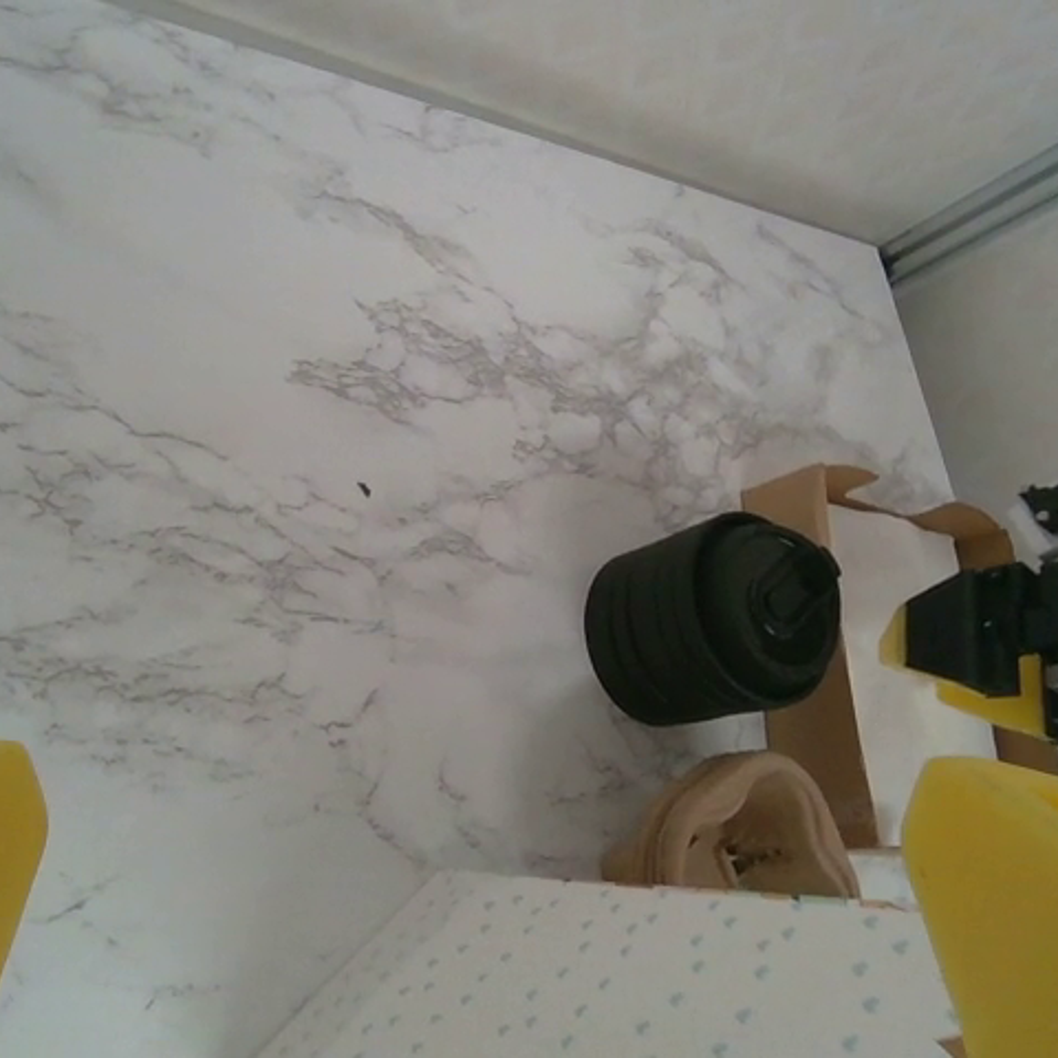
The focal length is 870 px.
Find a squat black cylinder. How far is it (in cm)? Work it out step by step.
Pixel: (713, 622)
Endpoints: (586, 640), (838, 595)
Apparent size = √((838 − 586)² + (640 − 595)²) = 256 px
True size ≈ 11.5 cm
Depth = focal length × true size / apparent size = 870 × 11.5 / 256 = 39.1 cm
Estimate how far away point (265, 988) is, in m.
0.29
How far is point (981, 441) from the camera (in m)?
0.72
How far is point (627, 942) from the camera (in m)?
0.23
